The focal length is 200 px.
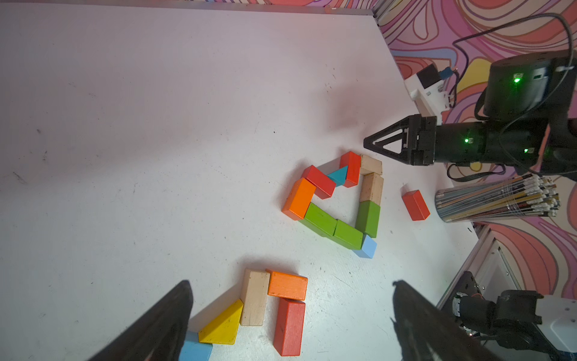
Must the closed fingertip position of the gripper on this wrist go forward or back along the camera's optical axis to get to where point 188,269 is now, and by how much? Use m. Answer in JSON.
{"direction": "forward", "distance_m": 0.170}

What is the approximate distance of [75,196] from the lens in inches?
9.26

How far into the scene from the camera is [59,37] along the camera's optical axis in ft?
0.867

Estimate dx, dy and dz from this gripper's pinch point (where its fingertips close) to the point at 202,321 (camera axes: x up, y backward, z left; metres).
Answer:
(-0.123, -0.165, 0.113)

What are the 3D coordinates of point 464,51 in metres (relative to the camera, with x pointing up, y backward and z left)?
(0.316, -0.543, -0.470)

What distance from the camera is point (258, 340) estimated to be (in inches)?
11.15

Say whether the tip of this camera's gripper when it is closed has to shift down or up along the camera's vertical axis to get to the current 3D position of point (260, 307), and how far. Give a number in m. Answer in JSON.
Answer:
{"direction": "down", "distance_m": 0.111}

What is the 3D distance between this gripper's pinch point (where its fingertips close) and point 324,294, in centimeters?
28.7

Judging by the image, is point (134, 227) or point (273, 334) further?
point (273, 334)

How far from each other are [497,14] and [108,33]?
0.793 m

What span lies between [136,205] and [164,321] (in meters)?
0.236

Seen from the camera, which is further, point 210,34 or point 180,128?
point 210,34

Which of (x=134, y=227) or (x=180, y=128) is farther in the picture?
(x=180, y=128)

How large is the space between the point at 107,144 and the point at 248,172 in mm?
185

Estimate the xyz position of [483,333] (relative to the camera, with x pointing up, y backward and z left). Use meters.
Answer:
(-0.297, -0.409, -0.392)

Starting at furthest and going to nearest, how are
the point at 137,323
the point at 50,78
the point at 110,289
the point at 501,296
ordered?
the point at 501,296, the point at 50,78, the point at 110,289, the point at 137,323

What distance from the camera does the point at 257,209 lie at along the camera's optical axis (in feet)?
1.067

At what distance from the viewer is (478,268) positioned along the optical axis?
55.0 cm

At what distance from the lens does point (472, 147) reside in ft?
0.956

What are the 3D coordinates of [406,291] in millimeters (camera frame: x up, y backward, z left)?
(-45, -85, -49)

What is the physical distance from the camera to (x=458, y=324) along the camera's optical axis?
0.442m

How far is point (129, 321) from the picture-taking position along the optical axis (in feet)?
0.755

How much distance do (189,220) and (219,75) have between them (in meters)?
0.233

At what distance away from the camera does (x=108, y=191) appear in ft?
0.818

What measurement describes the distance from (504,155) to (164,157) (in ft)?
1.543

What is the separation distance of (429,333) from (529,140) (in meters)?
0.337

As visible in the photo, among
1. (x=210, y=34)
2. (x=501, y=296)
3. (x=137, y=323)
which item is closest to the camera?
(x=137, y=323)
